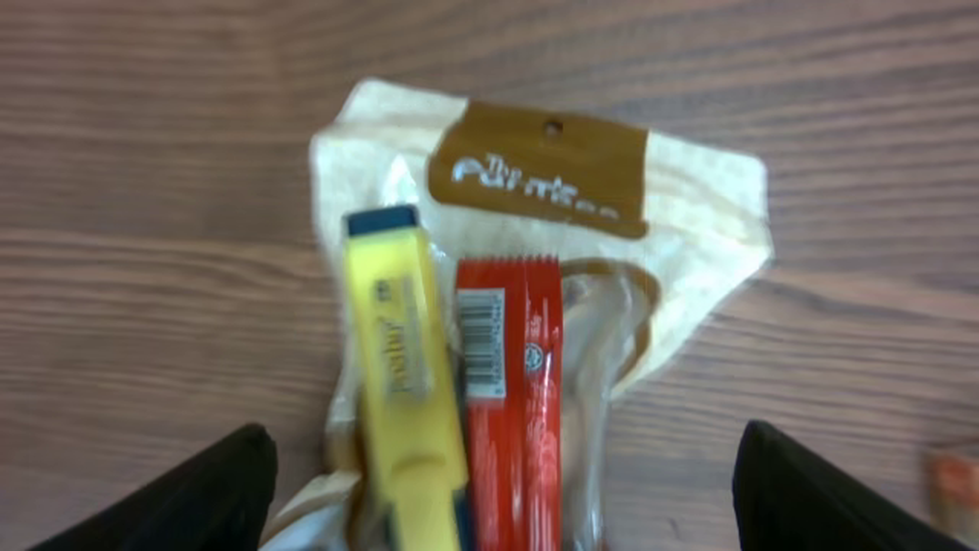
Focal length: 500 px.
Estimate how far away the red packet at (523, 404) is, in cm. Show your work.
True size ≈ 2.8 cm
Endpoints: (466, 407), (558, 403)
Apparent size = sqrt((558 - 466)^2 + (407 - 403)^2) = 92 px
Depth = focal length * true size / apparent size = 500 * 2.8 / 92 = 15.2 cm
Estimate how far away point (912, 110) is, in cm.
18.6
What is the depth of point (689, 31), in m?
0.194
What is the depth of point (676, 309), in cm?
16.8
